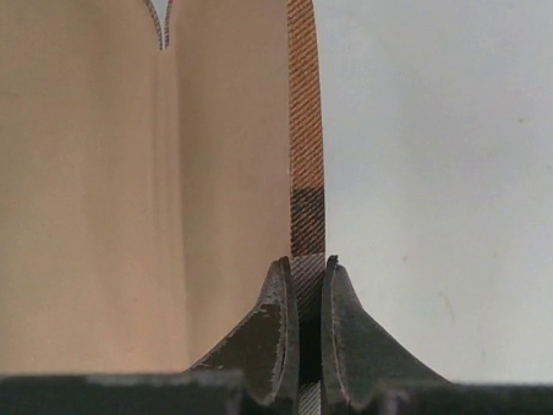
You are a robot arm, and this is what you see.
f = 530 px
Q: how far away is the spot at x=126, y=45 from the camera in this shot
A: Approximately 16.1 centimeters
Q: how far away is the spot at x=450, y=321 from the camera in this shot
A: Approximately 29.8 centimeters
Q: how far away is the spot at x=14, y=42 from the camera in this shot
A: Approximately 14.6 centimeters
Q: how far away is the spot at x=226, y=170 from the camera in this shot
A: Approximately 15.5 centimeters
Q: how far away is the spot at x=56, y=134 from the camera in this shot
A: Approximately 15.3 centimeters
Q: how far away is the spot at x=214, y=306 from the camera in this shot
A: Approximately 16.5 centimeters
